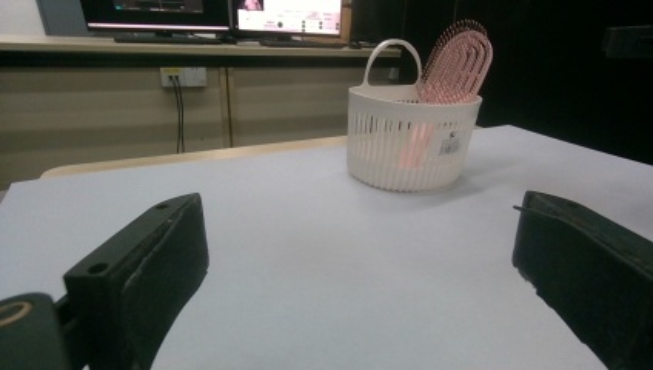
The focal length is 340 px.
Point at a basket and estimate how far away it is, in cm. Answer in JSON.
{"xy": [408, 136], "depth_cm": 34.3}
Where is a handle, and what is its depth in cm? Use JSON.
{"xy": [393, 42], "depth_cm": 39.1}
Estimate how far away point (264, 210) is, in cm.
32.5
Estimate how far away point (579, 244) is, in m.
0.073
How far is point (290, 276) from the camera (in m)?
0.242
